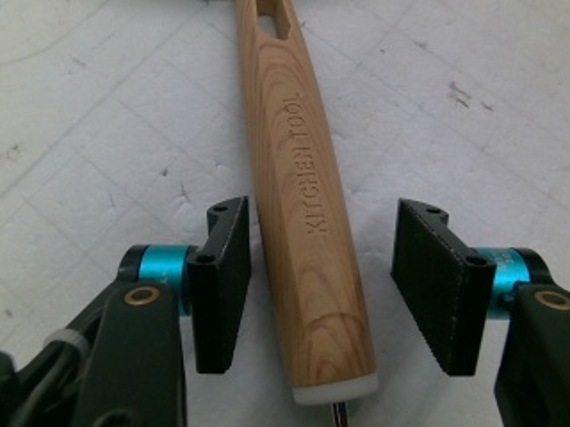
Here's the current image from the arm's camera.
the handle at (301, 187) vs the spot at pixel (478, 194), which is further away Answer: spot at pixel (478, 194)
